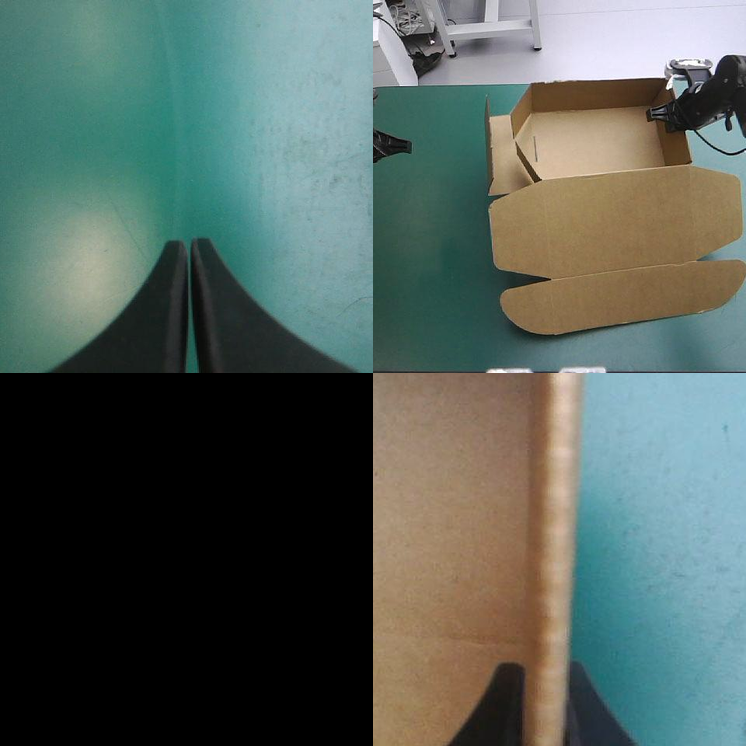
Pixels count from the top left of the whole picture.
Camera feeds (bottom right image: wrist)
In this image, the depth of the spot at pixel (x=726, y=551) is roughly 0.286 m.
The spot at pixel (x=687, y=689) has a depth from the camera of 0.285 m.
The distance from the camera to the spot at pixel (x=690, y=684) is 0.285 m.
